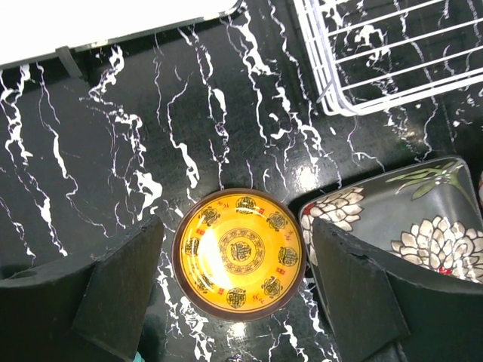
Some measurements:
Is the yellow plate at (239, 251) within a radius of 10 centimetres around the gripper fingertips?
no

